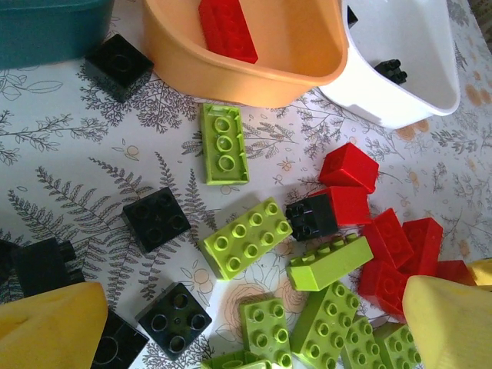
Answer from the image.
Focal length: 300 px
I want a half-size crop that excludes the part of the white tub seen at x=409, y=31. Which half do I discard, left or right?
right
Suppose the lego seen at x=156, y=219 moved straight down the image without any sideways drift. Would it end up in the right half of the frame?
no
